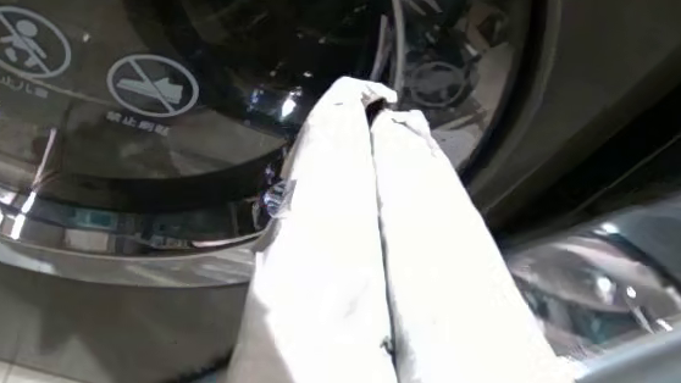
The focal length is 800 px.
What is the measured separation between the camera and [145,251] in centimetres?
57.4

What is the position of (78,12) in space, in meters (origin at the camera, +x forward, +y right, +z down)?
(0.408, -0.138, -0.094)

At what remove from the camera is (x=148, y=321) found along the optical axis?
0.710 metres

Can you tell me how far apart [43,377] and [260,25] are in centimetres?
64.5

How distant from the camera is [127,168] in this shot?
1.738ft

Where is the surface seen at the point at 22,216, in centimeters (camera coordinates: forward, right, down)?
(56.5, -23.1, 1.7)

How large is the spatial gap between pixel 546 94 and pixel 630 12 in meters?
0.065

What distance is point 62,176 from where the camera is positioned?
546 mm

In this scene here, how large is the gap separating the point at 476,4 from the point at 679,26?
3.95 inches

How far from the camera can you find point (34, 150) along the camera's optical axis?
0.524m

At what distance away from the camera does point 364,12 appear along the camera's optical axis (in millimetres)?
388

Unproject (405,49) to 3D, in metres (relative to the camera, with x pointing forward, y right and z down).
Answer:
(0.405, 0.032, -0.073)

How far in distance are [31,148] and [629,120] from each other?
1.229ft

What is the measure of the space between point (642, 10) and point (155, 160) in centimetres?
30.4

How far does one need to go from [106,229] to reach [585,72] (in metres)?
0.349

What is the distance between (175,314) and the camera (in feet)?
2.269

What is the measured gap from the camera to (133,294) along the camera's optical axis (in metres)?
0.668

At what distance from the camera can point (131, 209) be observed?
569mm
